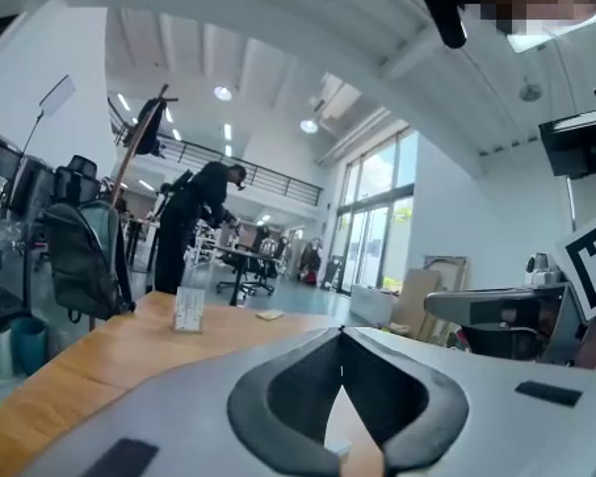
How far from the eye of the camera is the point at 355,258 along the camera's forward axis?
15.681 feet

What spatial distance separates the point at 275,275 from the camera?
11.911 ft

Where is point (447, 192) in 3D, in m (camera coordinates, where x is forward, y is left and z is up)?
(2.525, -2.304, 0.715)

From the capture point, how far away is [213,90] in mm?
4726

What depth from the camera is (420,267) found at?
9.046ft

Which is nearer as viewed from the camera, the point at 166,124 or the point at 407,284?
the point at 407,284

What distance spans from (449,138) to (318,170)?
486.6cm

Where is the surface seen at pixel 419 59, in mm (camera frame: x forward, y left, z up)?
(1030, -888, 1411)

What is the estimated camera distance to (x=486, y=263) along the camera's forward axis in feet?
5.954

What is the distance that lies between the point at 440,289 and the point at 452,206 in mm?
1265

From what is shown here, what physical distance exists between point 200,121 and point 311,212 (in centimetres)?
431.4

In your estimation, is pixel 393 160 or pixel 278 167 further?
pixel 278 167

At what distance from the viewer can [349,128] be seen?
516.9 cm

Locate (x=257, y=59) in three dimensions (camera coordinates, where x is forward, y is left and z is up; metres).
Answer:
(3.527, 1.052, 3.911)

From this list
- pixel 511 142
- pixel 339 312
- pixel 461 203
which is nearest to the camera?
pixel 511 142

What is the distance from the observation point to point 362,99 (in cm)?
392.7

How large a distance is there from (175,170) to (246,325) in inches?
245.00

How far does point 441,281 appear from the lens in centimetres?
231.2

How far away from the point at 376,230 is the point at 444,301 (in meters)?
4.499

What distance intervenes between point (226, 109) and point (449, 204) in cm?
605.9

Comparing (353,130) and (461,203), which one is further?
(353,130)

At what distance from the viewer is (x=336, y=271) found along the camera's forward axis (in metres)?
5.197

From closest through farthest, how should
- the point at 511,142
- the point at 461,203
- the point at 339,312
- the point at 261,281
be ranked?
the point at 511,142 → the point at 461,203 → the point at 339,312 → the point at 261,281
